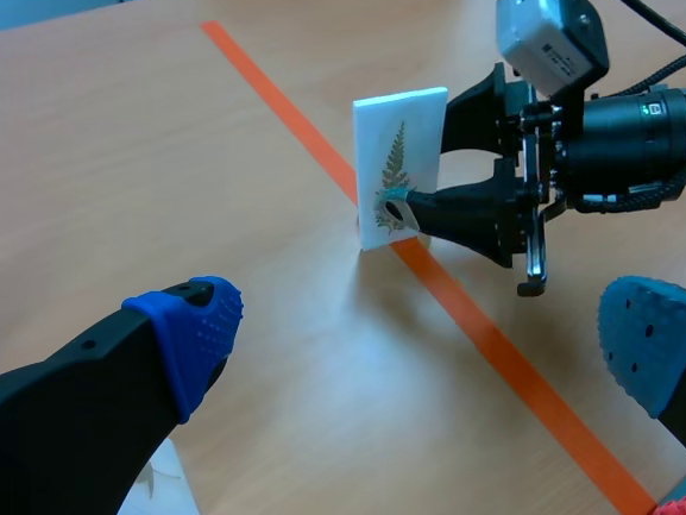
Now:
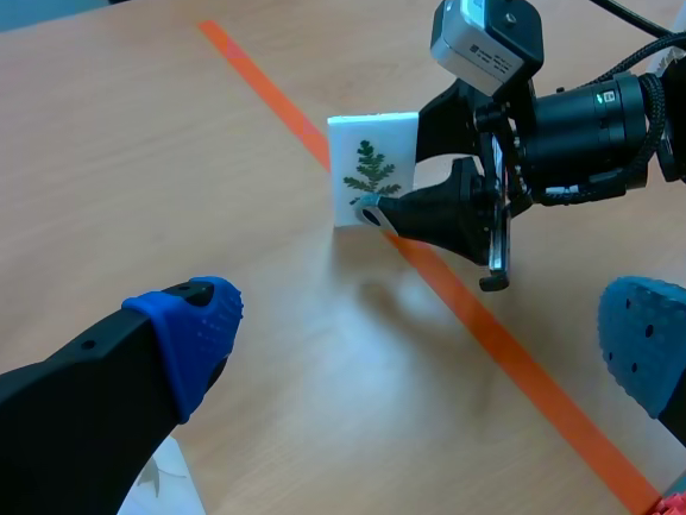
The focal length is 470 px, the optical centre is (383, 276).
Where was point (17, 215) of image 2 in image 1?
[17, 212]
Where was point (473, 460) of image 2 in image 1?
[471, 465]
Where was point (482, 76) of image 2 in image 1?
moved
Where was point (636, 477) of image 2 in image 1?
[632, 484]
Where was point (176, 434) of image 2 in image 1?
[173, 435]
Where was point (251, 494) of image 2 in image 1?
[248, 496]
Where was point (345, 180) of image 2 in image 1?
moved
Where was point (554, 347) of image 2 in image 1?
[553, 354]
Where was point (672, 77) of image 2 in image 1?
moved
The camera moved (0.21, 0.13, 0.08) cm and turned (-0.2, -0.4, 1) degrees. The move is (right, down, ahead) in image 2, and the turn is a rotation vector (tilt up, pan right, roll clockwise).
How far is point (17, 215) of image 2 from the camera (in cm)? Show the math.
Match in image 1: (17, 212)
Lens distortion: small
Corrected for the turn = (17, 212) rotated by (0.2, 0.4, -1) degrees = (21, 217)
Shift in x = 21 − 17 = 4 px, too small to triangulate
Estimated depth ≈ 34.3 cm
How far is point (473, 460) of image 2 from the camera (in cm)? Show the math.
Match in image 1: (471, 465)
Lens distortion: small
Corrected for the turn = (471, 465) rotated by (0.2, 0.4, -1) degrees = (478, 462)
Shift in x = 478 − 473 = 5 px, too small to triangulate
Estimated depth ≈ 25.0 cm
